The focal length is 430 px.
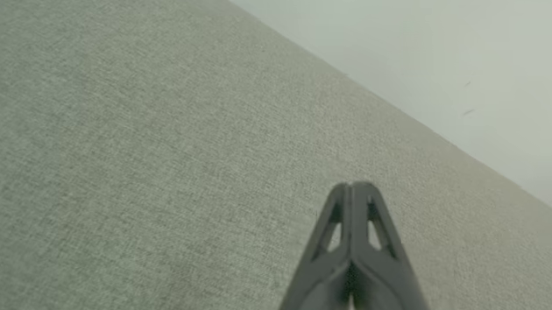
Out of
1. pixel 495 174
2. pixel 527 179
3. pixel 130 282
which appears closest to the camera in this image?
pixel 130 282

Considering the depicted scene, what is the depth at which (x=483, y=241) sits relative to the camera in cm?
29.7

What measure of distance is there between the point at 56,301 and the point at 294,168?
133mm

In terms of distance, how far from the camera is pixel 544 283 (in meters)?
0.300

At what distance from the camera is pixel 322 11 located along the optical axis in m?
0.557

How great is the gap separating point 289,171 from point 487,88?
464 mm

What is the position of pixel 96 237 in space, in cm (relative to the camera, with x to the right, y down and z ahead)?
(-6.4, 3.0, 16.5)

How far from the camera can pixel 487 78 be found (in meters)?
0.575

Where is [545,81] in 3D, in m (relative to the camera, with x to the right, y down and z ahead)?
(0.385, -0.106, 0.567)

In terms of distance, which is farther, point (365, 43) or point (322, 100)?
point (365, 43)

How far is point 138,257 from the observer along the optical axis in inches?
6.58

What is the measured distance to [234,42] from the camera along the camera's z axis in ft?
1.076

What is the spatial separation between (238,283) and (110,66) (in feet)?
0.433

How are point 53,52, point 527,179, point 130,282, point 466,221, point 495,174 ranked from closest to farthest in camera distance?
point 130,282, point 53,52, point 466,221, point 495,174, point 527,179

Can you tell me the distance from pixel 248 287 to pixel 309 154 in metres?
0.105

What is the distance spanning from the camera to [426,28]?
1.807 ft

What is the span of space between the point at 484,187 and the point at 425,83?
9.70 inches

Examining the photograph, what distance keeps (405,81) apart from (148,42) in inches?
16.33

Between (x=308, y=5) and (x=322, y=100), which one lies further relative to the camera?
(x=308, y=5)

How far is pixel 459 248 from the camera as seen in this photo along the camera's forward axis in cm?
27.2

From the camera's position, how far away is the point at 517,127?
60.6cm

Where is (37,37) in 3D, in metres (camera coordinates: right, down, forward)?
(-0.115, -0.057, 0.225)
